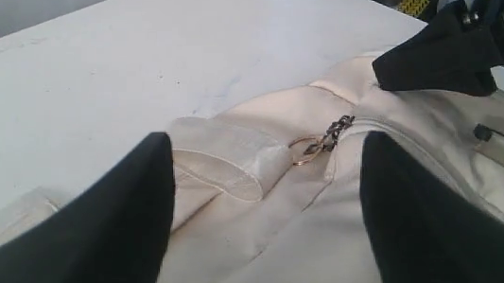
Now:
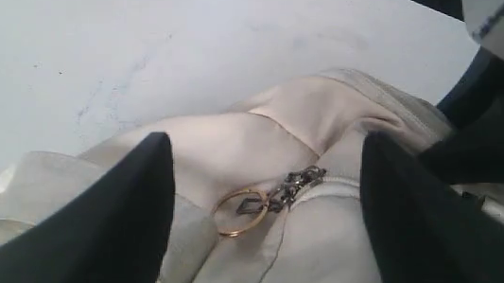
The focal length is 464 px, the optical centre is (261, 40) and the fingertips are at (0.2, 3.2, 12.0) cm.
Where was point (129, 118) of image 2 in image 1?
[229, 107]
